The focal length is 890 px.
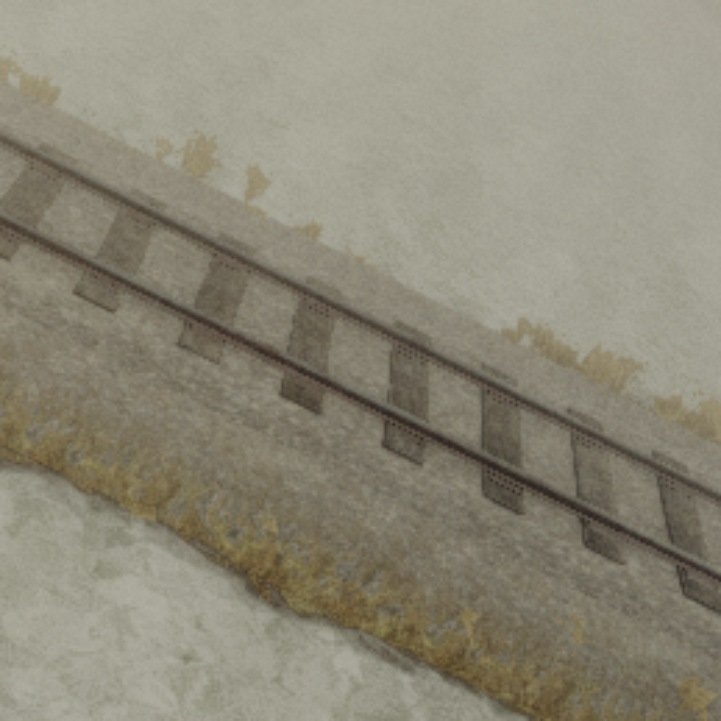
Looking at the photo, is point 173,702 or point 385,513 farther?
point 385,513

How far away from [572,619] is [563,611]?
0.12 metres

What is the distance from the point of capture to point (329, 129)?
18.3 m

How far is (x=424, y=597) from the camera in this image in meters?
10.7

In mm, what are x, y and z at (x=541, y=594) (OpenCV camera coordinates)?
(1984, 2708, 11505)

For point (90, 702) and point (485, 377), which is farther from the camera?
point (485, 377)

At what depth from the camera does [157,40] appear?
17331 millimetres

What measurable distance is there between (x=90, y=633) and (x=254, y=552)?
2.06 m

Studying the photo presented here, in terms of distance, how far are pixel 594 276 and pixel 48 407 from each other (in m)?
13.0

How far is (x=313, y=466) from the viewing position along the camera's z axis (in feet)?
35.5

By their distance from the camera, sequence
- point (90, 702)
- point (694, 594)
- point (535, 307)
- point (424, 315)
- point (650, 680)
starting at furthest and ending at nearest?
point (535, 307) > point (424, 315) > point (694, 594) > point (650, 680) > point (90, 702)

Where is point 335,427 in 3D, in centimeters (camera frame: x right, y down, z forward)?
(-38, 80, 1124)

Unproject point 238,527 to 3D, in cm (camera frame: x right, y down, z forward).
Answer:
(-142, 185, 1006)

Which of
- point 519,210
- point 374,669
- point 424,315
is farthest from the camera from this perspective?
point 519,210

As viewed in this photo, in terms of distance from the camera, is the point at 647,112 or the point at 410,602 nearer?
the point at 410,602

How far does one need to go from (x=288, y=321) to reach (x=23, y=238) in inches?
146

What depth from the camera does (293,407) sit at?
11.1 m

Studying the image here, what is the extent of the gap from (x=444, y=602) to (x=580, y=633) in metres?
1.69

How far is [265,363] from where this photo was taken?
11.3 m

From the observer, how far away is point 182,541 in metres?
9.89

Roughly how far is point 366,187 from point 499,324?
11.9 feet

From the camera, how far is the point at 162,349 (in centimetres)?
1053
